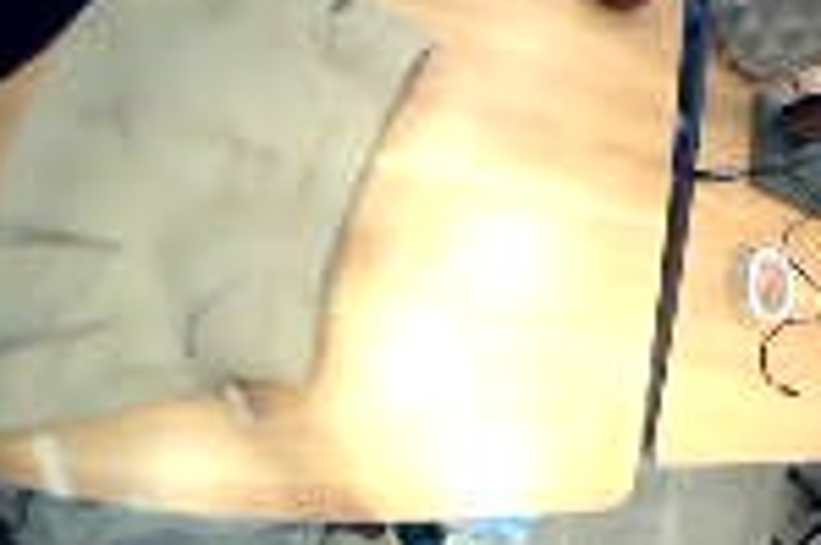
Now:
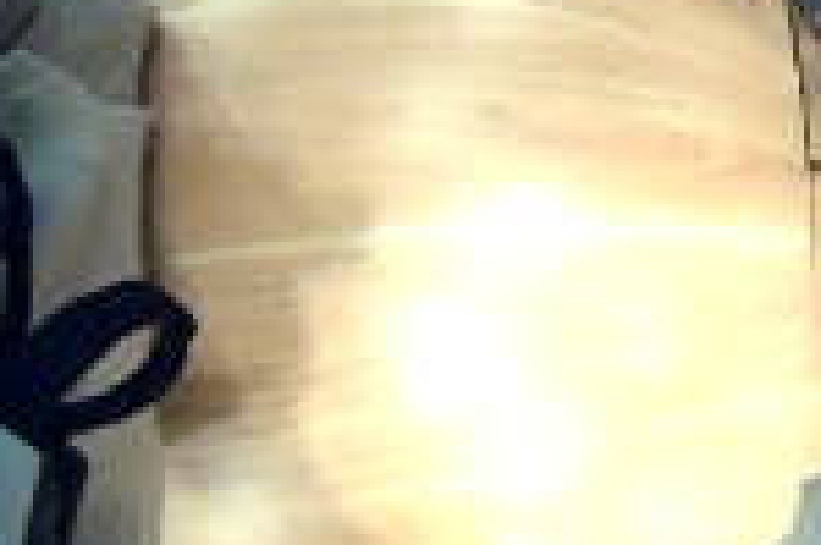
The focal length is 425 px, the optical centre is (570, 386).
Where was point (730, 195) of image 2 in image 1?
[583, 169]
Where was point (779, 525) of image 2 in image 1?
[623, 486]
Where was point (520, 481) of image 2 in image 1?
[358, 344]
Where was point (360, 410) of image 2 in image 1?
[257, 257]
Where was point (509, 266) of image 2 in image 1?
[384, 183]
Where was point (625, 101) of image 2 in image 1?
[502, 89]
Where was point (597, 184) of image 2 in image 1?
[465, 141]
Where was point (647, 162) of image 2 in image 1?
[510, 132]
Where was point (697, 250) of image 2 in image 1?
[543, 203]
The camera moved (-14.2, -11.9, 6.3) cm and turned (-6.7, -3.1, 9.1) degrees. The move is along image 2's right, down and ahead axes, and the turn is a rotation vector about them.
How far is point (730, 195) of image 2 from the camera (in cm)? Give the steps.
Same point in image 1: (583, 169)
Lens distortion: too large to triangulate
Depth by eye ≈ 33.2 cm
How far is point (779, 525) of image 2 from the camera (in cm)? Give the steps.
Same point in image 1: (623, 486)
Lens distortion: too large to triangulate
Depth by eye ≈ 43.5 cm
